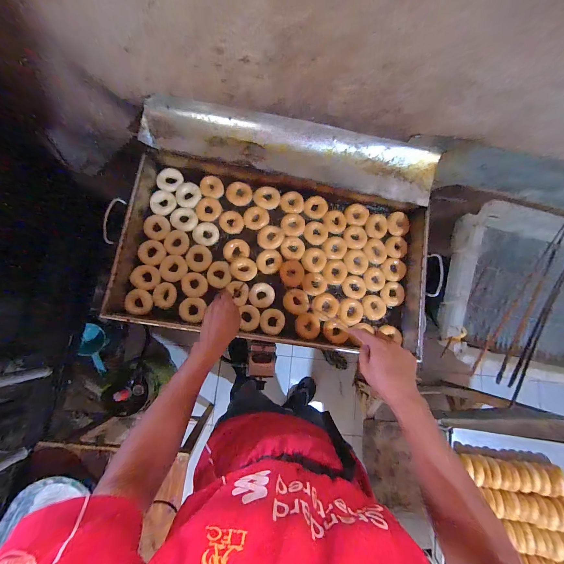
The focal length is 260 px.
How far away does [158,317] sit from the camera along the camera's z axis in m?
0.720

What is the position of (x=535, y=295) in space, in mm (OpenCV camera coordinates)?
(742, 40, 755)

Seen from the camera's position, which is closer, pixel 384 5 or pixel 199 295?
pixel 384 5

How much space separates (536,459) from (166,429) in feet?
3.265

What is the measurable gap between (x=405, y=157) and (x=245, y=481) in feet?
2.721

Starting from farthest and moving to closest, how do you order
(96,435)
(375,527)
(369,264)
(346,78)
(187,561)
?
1. (96,435)
2. (369,264)
3. (346,78)
4. (375,527)
5. (187,561)

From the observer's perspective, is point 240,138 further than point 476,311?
No

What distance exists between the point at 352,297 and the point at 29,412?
96.3 cm

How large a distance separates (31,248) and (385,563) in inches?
37.24

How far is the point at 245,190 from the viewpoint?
77.9 cm

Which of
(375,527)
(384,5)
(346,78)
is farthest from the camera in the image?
(346,78)

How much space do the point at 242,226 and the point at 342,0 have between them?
51.3cm

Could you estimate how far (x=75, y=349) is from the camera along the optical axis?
87.2cm

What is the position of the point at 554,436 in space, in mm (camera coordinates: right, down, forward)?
(983, 558, 932)

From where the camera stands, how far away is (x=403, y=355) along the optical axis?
47.2 cm

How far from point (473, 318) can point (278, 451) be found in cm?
76.9

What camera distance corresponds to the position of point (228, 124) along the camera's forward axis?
69.6 centimetres

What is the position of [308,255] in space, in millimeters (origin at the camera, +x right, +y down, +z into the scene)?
(80, -82, 789)

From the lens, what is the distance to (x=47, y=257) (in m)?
0.730

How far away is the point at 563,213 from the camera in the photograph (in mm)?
752

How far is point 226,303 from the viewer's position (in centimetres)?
56.0

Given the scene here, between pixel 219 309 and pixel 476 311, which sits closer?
pixel 219 309

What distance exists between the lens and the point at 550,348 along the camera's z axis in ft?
3.083
